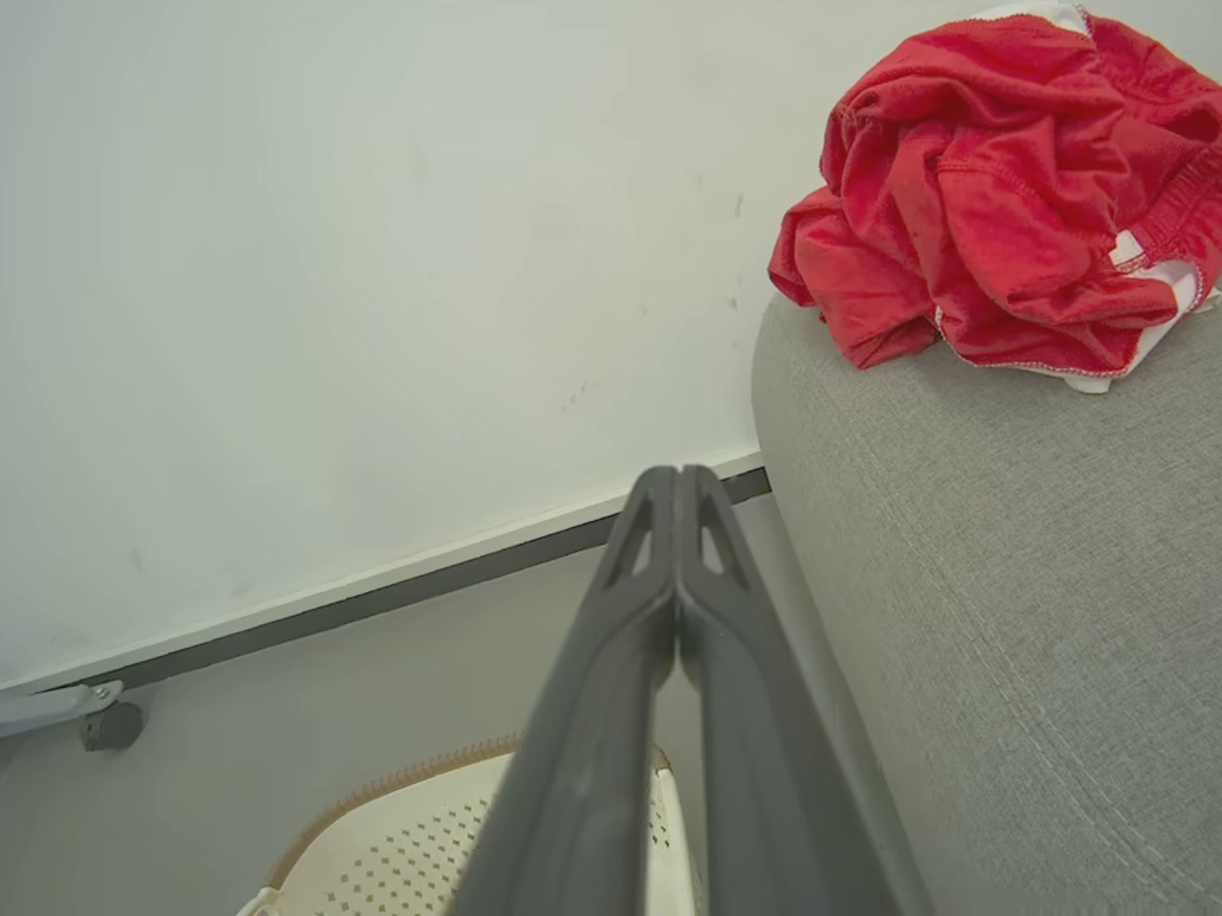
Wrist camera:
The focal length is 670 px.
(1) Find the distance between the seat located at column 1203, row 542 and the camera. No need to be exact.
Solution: ~23 centimetres
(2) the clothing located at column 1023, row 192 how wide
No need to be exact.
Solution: ~20 centimetres
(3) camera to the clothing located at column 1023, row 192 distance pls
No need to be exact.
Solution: ~27 centimetres
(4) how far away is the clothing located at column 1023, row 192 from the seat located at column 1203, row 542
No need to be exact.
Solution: ~15 centimetres
